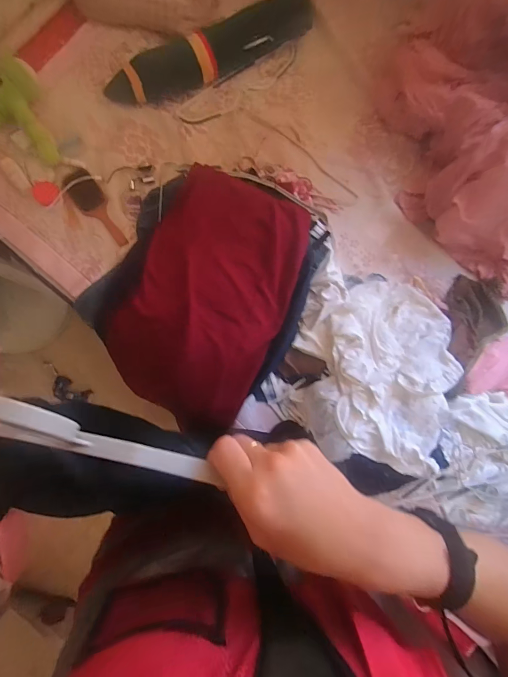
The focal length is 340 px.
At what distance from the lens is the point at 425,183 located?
0.937 meters

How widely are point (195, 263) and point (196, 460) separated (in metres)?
0.634

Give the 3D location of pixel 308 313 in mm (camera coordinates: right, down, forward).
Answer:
(145, -66, 896)

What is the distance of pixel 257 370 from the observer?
0.872 meters

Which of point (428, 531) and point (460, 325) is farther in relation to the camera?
point (460, 325)

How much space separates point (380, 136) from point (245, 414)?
87.9 cm

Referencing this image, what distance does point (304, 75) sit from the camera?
38.33 inches

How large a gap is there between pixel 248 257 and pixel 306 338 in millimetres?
258

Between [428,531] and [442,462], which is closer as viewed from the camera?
[428,531]

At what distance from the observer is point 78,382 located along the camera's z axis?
1304 mm

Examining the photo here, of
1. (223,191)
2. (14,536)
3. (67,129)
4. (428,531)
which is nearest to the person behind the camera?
(428,531)

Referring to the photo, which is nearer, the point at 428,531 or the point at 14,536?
the point at 428,531

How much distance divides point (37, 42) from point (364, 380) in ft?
3.953

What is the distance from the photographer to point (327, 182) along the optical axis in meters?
0.963

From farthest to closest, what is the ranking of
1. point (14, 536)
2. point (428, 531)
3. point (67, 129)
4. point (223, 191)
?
point (14, 536) → point (67, 129) → point (223, 191) → point (428, 531)

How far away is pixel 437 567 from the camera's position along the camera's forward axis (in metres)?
0.233

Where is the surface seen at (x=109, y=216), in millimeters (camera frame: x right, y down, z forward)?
(-392, -333, 918)

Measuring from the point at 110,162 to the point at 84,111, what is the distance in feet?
0.517

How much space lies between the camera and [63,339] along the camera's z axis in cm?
128.5

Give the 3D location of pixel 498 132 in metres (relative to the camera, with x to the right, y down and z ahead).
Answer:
(0.542, -0.457, 0.748)

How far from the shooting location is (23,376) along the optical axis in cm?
127.0

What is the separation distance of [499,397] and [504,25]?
90.5cm

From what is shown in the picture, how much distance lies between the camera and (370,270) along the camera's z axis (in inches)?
37.70
